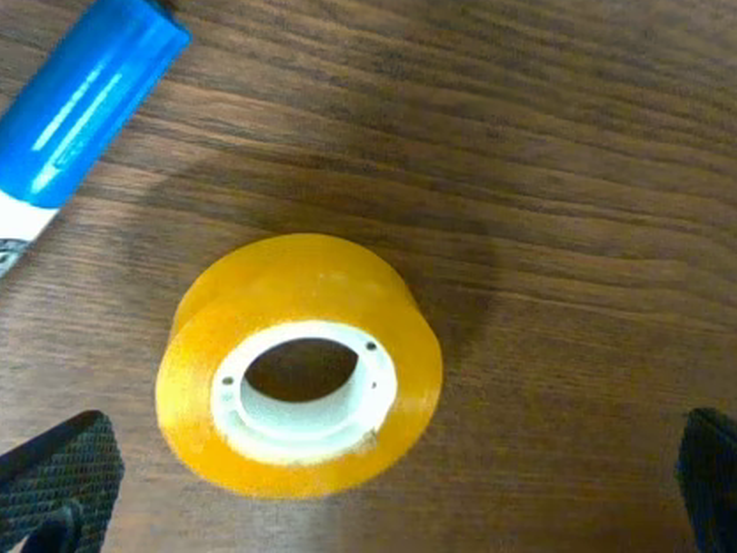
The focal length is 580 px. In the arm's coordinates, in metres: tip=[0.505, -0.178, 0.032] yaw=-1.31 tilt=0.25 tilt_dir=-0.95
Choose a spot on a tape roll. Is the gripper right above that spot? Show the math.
Tape roll: at (301, 364)
Spot straight below the gripper: (376, 368)
Offset right in the image: about -0.014 m
Offset up in the image: about -0.010 m
Image right, in the arm's axes = (cos(yaw), sin(yaw)) = (cos(-1.31), sin(-1.31)) = (0.258, -0.966)
Image up, in the arm's axes = (-sin(yaw), cos(yaw)) = (0.966, 0.258)
Move = offset right * image right + offset up * image up = -0.014 * (0.258, -0.966) + (-0.010) * (0.966, 0.258) = (-0.013, 0.011) m
Goal = tip + move = (0.505, -0.178) + (-0.013, 0.011) = (0.492, -0.167) m
Distance to move = sqrt((-0.013)^2 + 0.011^2) = 0.017 m
Lined up (within 0.02 m)? 0.017 < 0.02, so yes
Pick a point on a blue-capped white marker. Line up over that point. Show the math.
Blue-capped white marker: at (16, 219)
Spot straight below the gripper: (376, 368)
Offset right in the image: about -0.059 m
Offset up in the image: about 0.033 m
Image right, in the arm's axes = (cos(yaw), sin(yaw)) = (cos(-1.31), sin(-1.31)) = (0.258, -0.966)
Image up, in the arm's axes = (-sin(yaw), cos(yaw)) = (0.966, 0.258)
Move = offset right * image right + offset up * image up = -0.059 * (0.258, -0.966) + 0.033 * (0.966, 0.258) = (0.017, 0.066) m
Goal = tip + move = (0.505, -0.178) + (0.017, 0.066) = (0.522, -0.112) m
Distance to move = sqrt(0.017^2 + 0.066^2) = 0.068 m
Lined up before moving (within 0.02 m)? 0.068 >= 0.02, so no
